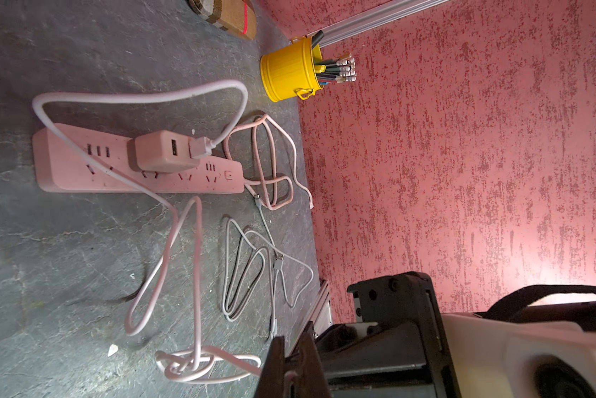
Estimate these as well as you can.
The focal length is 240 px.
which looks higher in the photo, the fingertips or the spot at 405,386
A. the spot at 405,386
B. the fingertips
B
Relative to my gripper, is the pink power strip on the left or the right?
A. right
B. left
B
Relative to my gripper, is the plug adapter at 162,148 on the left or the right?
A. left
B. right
A
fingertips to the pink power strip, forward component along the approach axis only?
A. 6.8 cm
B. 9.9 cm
B
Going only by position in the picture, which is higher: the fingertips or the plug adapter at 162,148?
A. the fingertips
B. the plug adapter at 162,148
B
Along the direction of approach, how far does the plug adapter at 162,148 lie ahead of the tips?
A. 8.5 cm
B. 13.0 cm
B
